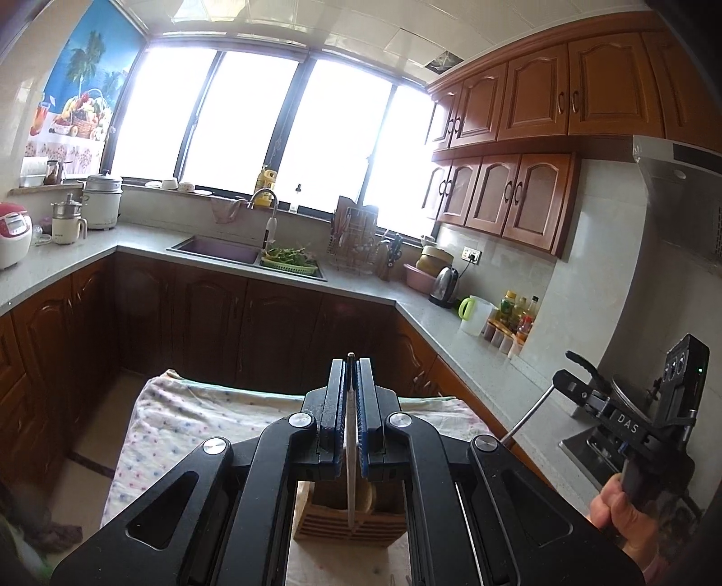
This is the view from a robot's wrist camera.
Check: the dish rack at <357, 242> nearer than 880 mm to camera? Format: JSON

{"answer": false}

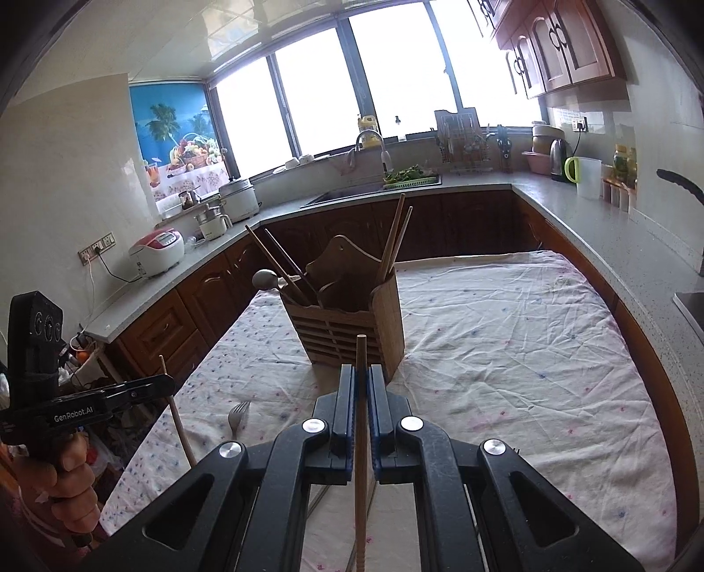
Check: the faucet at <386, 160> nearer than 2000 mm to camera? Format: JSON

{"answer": true}

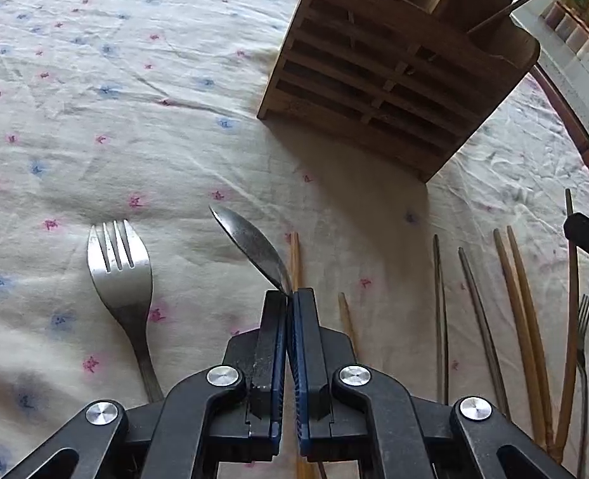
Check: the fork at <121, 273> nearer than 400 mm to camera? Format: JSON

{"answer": true}

